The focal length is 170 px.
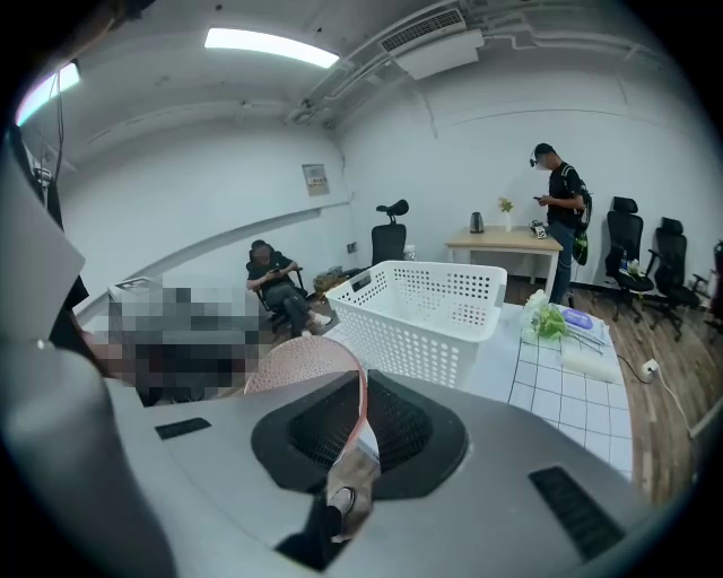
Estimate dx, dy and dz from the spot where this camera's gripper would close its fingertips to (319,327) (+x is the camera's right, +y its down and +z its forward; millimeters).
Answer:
(-490, 391, 1789)

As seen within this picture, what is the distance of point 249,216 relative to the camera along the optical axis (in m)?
1.961

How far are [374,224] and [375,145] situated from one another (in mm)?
1355

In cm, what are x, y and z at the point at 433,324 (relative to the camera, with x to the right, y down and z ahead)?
(22.5, 11.3, 51.5)

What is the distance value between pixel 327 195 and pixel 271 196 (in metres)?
0.987

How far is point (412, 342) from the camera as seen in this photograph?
0.871ft

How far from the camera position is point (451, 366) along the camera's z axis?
8.99 inches

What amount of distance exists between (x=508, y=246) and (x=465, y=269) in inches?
47.97

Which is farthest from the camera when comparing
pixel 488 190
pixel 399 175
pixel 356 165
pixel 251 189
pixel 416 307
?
pixel 356 165

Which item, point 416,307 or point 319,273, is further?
point 319,273

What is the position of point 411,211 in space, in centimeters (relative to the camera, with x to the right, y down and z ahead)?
(76.7, -121.3, 247.8)

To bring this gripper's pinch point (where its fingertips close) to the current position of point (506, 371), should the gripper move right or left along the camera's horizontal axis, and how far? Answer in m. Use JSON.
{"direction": "right", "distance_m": 0.350}

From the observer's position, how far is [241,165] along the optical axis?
1716mm

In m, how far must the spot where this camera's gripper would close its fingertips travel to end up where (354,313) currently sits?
0.241

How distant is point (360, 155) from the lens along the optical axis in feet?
8.263

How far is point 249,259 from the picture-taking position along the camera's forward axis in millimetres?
2107

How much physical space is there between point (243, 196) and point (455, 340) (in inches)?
106.77

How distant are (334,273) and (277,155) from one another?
2157 millimetres

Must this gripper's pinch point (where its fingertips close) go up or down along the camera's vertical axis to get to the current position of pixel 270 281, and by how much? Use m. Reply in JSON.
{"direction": "up", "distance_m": 0.145}

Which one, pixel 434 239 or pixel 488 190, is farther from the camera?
pixel 434 239

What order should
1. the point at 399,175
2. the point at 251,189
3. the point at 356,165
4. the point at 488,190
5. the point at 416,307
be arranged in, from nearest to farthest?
the point at 416,307 < the point at 488,190 < the point at 251,189 < the point at 399,175 < the point at 356,165

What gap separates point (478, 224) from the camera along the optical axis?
5.056ft

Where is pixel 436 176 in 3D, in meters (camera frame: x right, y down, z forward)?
(1.022, -1.557, 2.002)

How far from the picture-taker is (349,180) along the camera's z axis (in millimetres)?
2896

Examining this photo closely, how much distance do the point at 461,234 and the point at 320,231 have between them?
2.199 m

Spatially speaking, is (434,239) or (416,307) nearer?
(416,307)

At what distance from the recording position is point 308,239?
2718 mm
